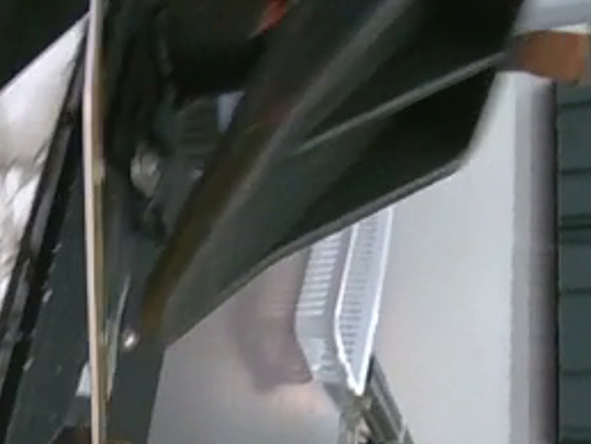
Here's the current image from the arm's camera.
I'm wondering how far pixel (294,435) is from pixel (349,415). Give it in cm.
17.5 centimetres
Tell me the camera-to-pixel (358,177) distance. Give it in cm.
17.7 centimetres
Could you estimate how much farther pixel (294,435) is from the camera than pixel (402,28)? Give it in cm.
58.7 centimetres
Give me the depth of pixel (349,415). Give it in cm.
92.0 centimetres
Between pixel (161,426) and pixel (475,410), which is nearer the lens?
pixel (161,426)
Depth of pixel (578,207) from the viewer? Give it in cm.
279.1 centimetres
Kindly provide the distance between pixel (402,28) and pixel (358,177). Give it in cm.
2.8 centimetres
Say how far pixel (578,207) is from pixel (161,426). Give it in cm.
244.2 centimetres
